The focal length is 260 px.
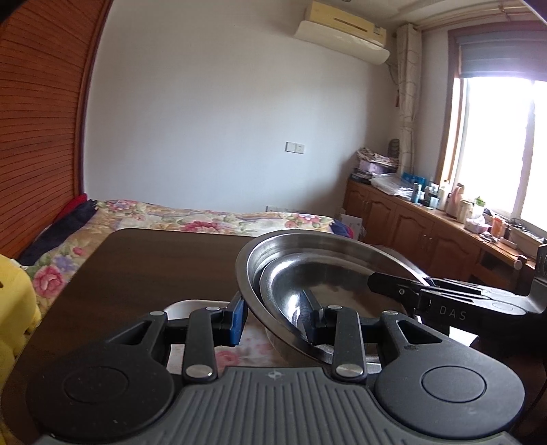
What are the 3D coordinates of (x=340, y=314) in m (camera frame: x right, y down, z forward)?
(0.025, 0.030, 0.097)

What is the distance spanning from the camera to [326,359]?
107mm

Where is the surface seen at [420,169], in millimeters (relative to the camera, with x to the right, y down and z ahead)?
(1259, -614, 1927)

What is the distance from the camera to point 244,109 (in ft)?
6.348

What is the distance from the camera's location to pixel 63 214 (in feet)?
2.758

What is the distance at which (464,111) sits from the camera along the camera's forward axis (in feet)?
4.821

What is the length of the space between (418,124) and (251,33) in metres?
1.680

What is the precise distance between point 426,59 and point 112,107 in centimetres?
283.3

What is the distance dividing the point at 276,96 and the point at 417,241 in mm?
1604

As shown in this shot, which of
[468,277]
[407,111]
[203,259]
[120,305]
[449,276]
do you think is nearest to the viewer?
[120,305]

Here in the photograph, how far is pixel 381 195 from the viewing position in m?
1.910

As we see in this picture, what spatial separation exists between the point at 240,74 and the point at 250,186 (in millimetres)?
998

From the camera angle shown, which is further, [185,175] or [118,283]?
[185,175]

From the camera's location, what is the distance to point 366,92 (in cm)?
208.3

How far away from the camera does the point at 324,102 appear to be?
80.95 inches

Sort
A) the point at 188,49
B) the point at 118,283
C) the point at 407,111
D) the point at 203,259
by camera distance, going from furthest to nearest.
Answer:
the point at 407,111 → the point at 188,49 → the point at 203,259 → the point at 118,283

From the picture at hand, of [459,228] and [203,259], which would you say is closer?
[203,259]

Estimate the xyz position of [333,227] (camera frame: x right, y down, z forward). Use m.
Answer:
(0.342, -0.075, 1.520)

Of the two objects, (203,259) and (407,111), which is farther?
(407,111)

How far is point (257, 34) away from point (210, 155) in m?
1.181

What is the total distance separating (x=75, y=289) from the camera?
277 millimetres

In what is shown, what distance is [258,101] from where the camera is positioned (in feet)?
6.359

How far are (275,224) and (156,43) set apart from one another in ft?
6.093
